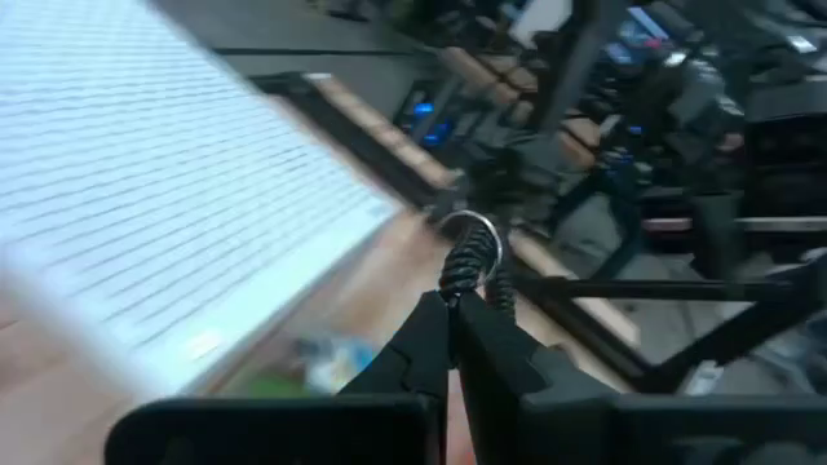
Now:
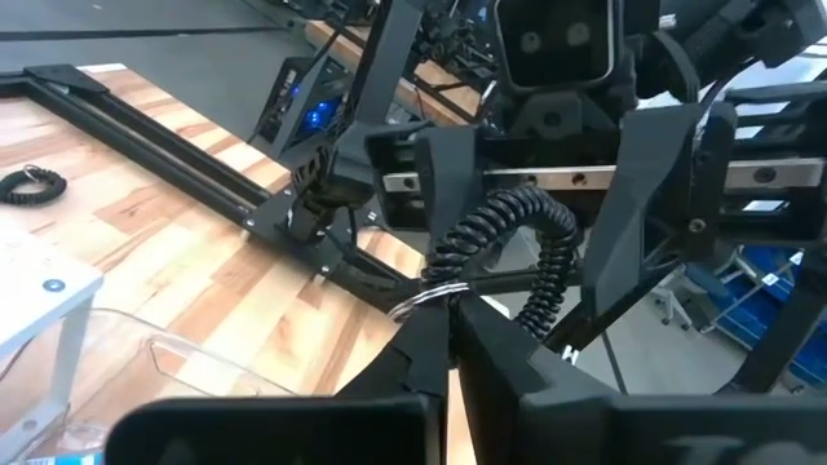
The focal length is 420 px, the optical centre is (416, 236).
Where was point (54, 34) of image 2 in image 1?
[235, 50]
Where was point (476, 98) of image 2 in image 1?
[596, 130]
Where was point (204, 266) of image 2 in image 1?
[399, 233]
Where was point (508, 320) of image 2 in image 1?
on the gripper
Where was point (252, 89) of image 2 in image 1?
[379, 106]
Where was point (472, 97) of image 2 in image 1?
[593, 128]
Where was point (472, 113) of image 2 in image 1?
[594, 143]
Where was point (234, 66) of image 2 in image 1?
[366, 85]
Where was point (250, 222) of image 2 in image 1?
[430, 205]
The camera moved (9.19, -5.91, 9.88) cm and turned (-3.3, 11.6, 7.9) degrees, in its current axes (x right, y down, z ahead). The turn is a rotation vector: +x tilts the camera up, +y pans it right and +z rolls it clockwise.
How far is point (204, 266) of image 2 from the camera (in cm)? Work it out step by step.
Same point in image 1: (399, 233)
Lens distortion: small
Corrected for the turn = (399, 233) rotated by (3.3, -11.6, -7.9) degrees = (310, 217)
Disparity in x = 310 - 204 = 106 px
Pixels from centre = 310 - 416 = -106 px
Depth = (focal length * move right - pixels from centre * move ahead) / disparity = (420 * 9.19 - (-106) * 9.88) / 106 = (3859.8 - (-1047.28)) / 106 = 4907.08 / 106 = 46.3 cm
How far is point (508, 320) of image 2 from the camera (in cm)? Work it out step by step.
Same point in image 1: it moves with the camera, so can't triangulate
Depth: about 8.6 cm
